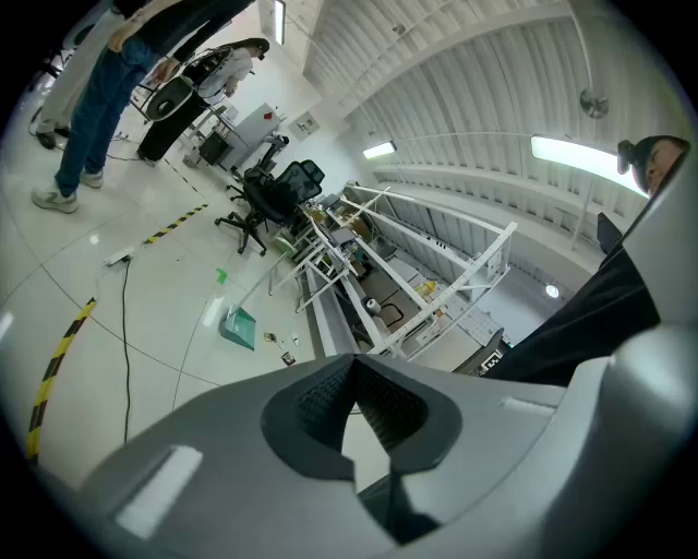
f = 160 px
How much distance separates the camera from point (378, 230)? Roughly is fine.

Depth: 294 cm.

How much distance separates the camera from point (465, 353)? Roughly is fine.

Depth: 195 cm.

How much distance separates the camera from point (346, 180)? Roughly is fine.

Depth: 411 cm.

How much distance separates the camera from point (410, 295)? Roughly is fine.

Depth: 118 cm.

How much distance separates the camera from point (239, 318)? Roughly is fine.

Depth: 98 cm.

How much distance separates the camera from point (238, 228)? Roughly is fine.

Depth: 175 cm.

